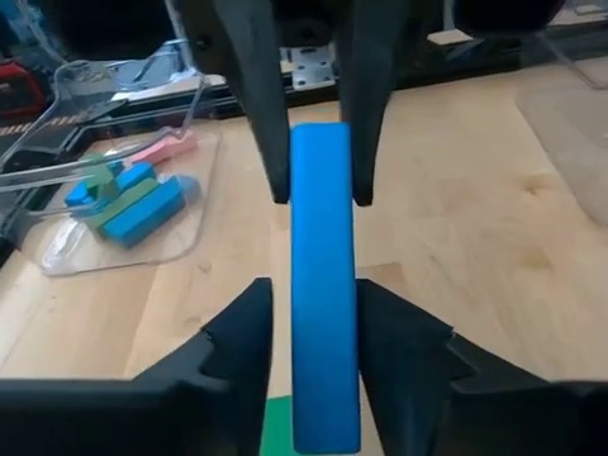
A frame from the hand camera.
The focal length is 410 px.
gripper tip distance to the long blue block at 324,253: 0.8 in.
